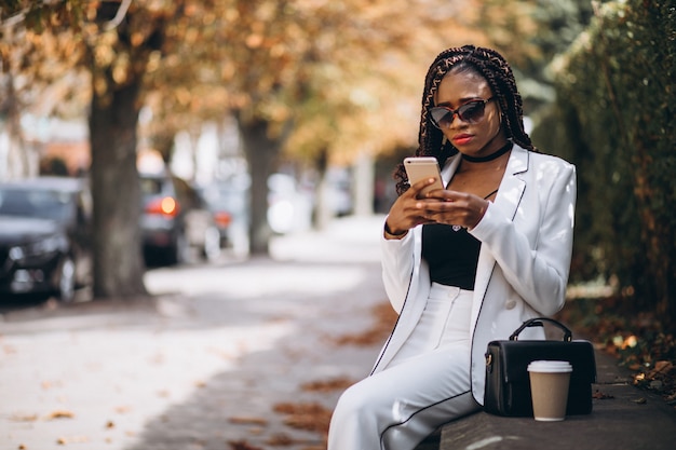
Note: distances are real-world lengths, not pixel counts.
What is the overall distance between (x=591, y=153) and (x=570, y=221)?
8344mm

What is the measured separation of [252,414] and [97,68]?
5.62 meters

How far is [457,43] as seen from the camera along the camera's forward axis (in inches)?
747

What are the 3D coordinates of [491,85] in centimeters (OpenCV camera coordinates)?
(59, -53, 404)

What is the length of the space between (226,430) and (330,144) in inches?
1137

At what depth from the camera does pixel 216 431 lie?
694 centimetres

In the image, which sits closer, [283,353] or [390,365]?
[390,365]

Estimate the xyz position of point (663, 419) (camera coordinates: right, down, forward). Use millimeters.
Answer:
(1069, 638, 3480)

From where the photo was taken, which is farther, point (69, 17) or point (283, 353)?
point (283, 353)

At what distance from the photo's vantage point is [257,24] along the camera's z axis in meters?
13.7

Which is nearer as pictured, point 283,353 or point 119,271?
point 283,353

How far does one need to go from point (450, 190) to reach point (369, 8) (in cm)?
1289

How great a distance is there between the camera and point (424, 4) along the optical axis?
60.7ft

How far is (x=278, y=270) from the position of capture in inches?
830

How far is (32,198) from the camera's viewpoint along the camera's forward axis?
53.3 ft

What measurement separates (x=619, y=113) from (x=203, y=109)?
1968 centimetres

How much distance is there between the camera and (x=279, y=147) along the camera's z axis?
82.9ft

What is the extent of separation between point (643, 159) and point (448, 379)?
3.58 meters

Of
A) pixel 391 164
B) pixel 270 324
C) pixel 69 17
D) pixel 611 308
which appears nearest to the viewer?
pixel 69 17

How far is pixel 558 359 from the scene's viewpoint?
138 inches

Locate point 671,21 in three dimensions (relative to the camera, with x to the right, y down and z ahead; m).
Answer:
(1.61, -0.99, 5.13)

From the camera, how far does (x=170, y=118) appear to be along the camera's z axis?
89.1 feet

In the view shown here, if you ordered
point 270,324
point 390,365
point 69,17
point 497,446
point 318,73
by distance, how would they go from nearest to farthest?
point 497,446 → point 390,365 → point 69,17 → point 270,324 → point 318,73
